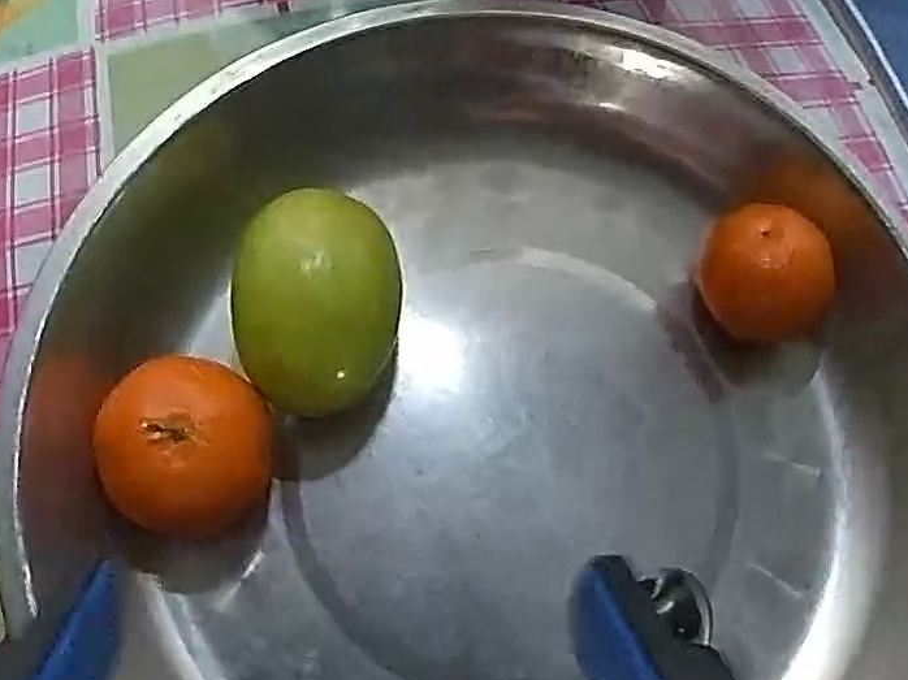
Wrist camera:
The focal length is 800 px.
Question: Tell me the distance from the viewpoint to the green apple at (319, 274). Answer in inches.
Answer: 7

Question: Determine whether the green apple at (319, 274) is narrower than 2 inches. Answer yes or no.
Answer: Yes

